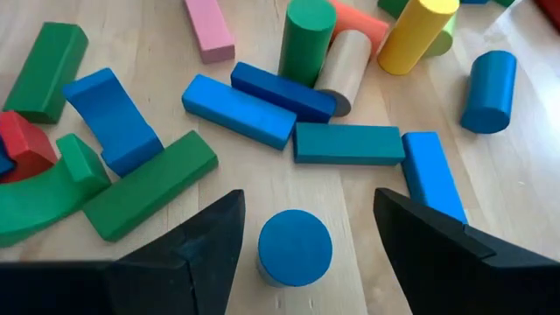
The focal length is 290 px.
Operator: Rotate the picture so its left edge becomes the top. Is the red block at (30, 150) now below or above the blue bar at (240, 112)?
[1] below [2] above
Robot: 2
Operator: Sliding the blue bar toward the red block at (30, 150)? Push it right or left, as the camera sees it?
[1] right [2] left
Robot: 2
